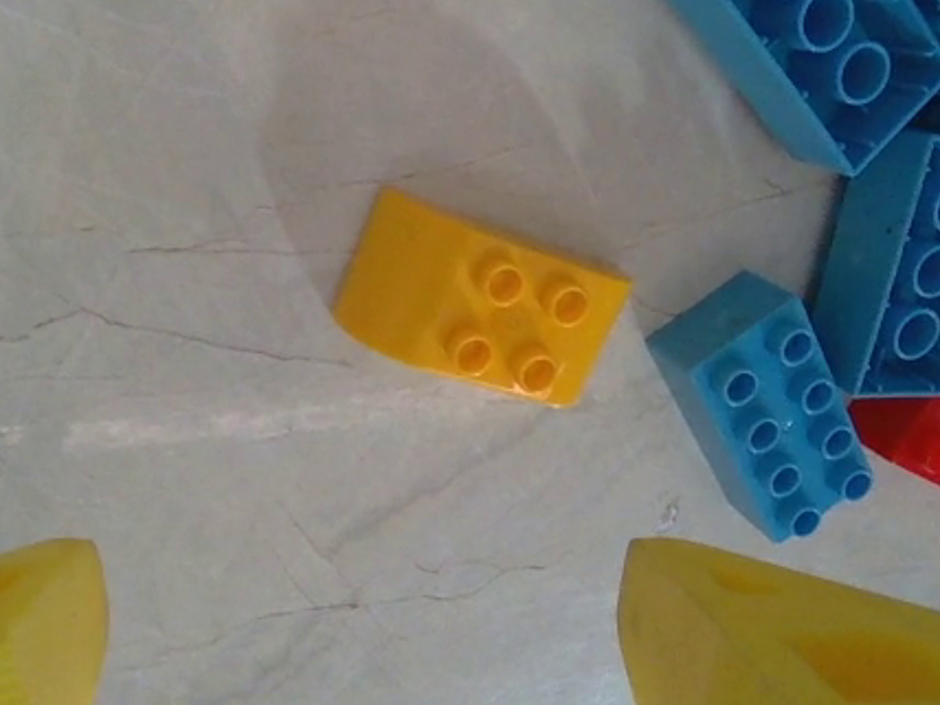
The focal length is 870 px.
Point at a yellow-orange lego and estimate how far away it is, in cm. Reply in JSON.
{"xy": [449, 297], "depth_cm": 17.5}
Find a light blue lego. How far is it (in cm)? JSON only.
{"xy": [743, 363], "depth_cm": 19.6}
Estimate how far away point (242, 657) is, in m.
0.215
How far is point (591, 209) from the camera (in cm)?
19.9
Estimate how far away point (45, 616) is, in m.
0.076
